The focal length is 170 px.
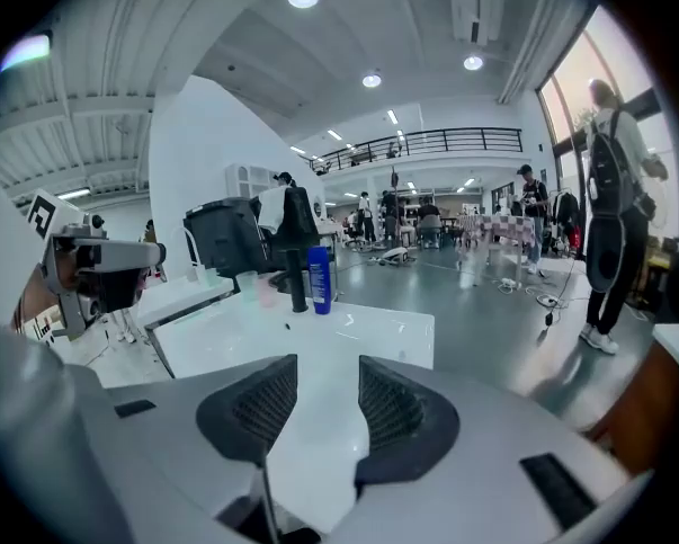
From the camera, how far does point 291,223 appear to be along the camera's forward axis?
3.790ft

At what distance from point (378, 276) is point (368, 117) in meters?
5.954

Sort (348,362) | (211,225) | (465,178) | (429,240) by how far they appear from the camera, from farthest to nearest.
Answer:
1. (465,178)
2. (429,240)
3. (211,225)
4. (348,362)

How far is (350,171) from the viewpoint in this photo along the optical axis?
17.230ft

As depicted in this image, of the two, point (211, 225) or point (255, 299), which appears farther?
point (211, 225)

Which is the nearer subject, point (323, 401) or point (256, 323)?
point (323, 401)

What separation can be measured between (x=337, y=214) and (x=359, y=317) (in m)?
5.872

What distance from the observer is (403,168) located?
4.741 meters

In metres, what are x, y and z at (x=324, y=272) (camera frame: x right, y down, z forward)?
(-0.036, 0.000, 0.417)

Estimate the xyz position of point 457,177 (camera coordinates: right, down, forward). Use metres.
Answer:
(3.987, -3.142, 4.698)

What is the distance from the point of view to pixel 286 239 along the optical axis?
124.7cm

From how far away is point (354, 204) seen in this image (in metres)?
5.671

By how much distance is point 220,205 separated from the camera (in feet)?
3.575

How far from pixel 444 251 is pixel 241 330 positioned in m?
3.848

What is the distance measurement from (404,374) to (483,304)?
1.716m

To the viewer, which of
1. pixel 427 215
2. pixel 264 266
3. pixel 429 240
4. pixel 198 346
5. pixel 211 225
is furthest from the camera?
pixel 429 240

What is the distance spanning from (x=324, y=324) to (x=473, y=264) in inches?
113.55

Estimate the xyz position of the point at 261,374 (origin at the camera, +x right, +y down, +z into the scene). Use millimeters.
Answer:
(-43, 57, 81)

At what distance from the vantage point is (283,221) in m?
1.151

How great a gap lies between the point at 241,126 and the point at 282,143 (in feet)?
3.382

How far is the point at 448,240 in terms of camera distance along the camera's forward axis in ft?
13.072

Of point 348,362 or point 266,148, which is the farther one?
point 266,148

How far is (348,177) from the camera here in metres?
5.422
